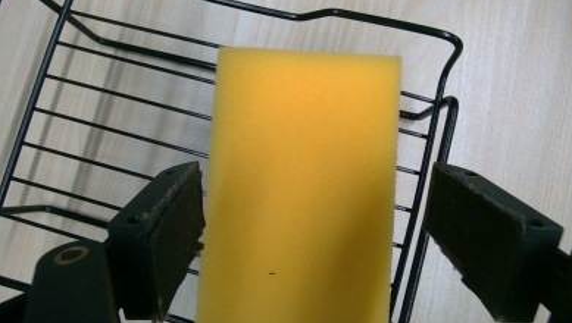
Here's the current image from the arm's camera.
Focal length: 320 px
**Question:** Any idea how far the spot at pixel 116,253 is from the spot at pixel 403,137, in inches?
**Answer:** Just about 6.3in.

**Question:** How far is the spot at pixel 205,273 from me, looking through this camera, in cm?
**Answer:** About 11.5cm.

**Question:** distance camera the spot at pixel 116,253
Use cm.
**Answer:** About 6.5cm.

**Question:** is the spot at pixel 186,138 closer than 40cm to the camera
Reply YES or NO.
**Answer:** YES.

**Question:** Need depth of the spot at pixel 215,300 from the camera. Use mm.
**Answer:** It's about 113mm away.

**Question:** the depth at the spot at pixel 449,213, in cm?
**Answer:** 8.7cm.

